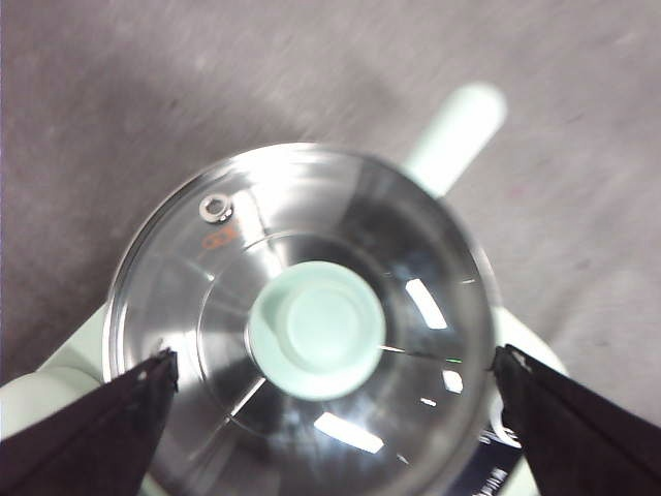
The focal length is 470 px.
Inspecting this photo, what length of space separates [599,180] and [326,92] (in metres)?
0.23

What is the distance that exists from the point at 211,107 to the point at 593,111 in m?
0.32

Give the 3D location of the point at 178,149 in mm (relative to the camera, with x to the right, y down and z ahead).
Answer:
(-117, -72, 343)

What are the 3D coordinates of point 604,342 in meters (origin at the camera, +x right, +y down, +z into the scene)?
(0.205, 0.072, 0.362)

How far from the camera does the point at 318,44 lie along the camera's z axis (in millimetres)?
377

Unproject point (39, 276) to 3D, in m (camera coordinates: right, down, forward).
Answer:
(-0.198, 0.019, 0.313)

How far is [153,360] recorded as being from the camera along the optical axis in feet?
0.37

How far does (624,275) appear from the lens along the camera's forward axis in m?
0.38

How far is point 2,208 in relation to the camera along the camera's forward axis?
0.32m

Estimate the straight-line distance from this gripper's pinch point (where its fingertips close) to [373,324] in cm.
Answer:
3.8

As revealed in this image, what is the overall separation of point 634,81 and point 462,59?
0.16 meters

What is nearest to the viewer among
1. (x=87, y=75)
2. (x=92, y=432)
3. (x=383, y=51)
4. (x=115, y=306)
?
(x=92, y=432)

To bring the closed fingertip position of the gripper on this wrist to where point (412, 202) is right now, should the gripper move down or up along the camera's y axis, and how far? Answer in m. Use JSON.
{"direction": "up", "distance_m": 0.050}

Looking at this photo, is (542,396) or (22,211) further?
(22,211)

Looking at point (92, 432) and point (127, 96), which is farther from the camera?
point (127, 96)

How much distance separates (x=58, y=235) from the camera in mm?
320

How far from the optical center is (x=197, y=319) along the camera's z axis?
20.3cm

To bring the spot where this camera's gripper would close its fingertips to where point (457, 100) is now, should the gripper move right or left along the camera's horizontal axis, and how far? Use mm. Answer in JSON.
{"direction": "right", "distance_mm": 63}

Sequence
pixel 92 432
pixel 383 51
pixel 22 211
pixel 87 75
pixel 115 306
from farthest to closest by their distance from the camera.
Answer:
pixel 383 51 → pixel 87 75 → pixel 22 211 → pixel 115 306 → pixel 92 432

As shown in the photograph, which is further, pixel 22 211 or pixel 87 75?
pixel 87 75

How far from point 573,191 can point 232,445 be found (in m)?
0.33

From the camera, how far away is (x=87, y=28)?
352 mm

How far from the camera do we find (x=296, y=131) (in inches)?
14.14

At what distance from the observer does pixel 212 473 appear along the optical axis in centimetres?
18.2

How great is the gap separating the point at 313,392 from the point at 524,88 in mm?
339

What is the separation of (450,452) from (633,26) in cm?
43.3

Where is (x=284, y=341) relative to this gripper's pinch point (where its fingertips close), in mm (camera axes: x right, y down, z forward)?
(-18, 1, 29)
